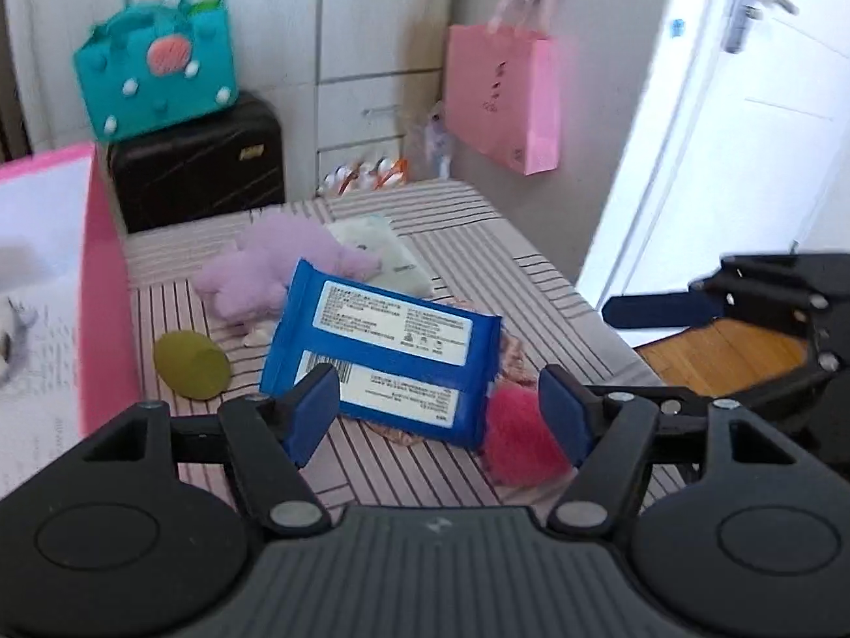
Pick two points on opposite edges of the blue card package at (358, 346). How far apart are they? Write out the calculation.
Real span ≈ 12.5 cm
Edges: (278, 325), (490, 383)
Span in pixels = sqrt((490 - 278)^2 + (383 - 325)^2) = 220 px
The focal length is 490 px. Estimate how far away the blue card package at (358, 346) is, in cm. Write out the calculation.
Depth = focal length * real span / span in pixels = 490 * 12.5 / 220 = 27.8 cm
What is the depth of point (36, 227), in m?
0.273
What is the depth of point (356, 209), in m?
0.437
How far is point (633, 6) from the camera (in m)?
0.654
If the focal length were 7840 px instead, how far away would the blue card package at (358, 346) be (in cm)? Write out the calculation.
Depth = focal length * real span / span in pixels = 7840 * 12.5 / 220 = 445.5 cm
